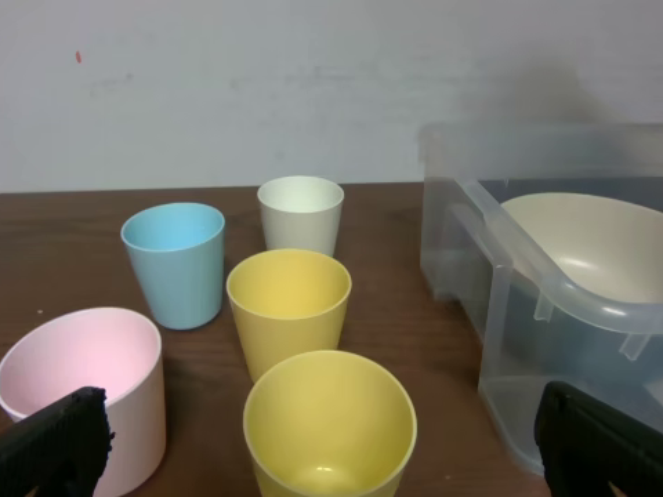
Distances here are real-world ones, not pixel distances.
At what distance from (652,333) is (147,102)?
0.531 meters

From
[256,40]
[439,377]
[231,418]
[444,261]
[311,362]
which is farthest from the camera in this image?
[256,40]

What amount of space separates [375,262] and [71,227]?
33.9 cm

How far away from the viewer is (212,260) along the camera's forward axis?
13.10 inches

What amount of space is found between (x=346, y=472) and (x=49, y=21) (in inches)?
20.96

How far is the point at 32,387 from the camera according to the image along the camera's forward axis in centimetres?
22.5

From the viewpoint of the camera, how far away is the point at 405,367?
332 mm

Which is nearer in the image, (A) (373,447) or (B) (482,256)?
(A) (373,447)

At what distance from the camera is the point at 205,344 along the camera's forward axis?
343mm

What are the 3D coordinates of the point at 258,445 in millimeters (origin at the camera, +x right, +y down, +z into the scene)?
(-33, 89, 201)

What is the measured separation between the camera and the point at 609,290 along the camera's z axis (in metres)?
0.370

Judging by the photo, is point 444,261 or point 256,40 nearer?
point 444,261

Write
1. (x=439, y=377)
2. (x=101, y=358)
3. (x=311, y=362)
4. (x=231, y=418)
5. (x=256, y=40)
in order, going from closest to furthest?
(x=311, y=362) < (x=101, y=358) < (x=231, y=418) < (x=439, y=377) < (x=256, y=40)

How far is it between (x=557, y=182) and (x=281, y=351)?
31.7 centimetres

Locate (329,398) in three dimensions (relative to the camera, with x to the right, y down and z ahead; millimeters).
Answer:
(-1, 78, 234)

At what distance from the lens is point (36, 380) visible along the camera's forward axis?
0.751ft

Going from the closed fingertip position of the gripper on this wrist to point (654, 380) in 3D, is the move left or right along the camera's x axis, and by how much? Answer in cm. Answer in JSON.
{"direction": "right", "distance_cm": 15.7}

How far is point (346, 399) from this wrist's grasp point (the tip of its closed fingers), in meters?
0.145

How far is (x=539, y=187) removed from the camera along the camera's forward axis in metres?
0.428

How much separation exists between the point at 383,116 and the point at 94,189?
15.18 inches

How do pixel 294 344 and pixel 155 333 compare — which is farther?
pixel 294 344

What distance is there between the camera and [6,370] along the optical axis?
210 mm

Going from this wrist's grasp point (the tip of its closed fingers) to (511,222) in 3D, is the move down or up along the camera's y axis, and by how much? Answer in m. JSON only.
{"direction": "up", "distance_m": 0.048}

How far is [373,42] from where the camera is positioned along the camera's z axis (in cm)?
52.2

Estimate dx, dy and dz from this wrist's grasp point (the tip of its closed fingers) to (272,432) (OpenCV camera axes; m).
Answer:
(-0.024, 0.057, 0.125)

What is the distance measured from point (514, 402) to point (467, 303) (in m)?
0.102

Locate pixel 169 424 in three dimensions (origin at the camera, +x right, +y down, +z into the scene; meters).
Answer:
(-0.104, 0.112, 0.281)
